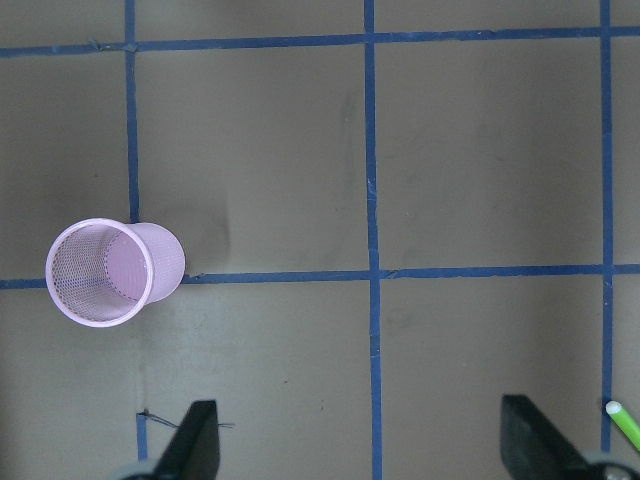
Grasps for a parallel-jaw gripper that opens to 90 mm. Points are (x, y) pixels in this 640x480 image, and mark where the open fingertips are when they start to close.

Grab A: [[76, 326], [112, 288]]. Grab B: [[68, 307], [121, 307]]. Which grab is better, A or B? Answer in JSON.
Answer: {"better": "A", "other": "finger_hits_object"}

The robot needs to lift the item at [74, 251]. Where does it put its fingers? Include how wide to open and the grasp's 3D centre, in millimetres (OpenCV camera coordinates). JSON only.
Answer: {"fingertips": [[100, 208], [120, 288]], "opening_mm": 73, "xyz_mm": [-188, 8, 413]}

